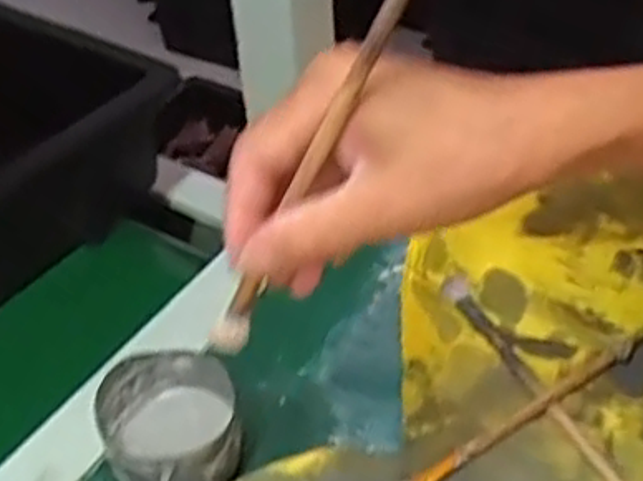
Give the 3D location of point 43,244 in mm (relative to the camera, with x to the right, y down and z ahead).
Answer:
(-178, 3, 603)

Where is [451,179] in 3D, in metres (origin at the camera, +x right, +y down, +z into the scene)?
(0.042, -0.020, 0.305)

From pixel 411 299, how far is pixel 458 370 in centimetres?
5.2

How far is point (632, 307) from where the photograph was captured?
53.6cm

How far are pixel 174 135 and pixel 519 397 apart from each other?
93.7 centimetres

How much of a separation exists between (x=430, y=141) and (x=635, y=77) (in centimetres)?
7.2

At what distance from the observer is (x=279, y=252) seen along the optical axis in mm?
332

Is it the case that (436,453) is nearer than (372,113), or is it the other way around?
(372,113)

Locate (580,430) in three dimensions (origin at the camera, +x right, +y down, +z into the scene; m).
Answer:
(0.132, 0.097, 0.475)

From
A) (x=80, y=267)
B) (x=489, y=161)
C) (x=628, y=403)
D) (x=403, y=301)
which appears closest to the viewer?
(x=489, y=161)

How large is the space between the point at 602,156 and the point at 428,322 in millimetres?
235

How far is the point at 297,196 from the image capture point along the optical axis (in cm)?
32.8

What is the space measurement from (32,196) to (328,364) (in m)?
0.22

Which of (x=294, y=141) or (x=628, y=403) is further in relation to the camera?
(x=628, y=403)

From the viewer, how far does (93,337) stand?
634 millimetres

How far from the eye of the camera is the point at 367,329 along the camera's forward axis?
53.4cm

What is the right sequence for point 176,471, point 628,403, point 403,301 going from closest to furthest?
point 176,471, point 628,403, point 403,301

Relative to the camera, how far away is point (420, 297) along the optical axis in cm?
53.9

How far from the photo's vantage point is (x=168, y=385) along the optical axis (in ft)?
1.58

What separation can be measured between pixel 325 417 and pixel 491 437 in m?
0.09

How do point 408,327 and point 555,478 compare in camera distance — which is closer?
point 555,478

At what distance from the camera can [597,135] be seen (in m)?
0.31

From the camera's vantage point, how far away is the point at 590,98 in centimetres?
30.6
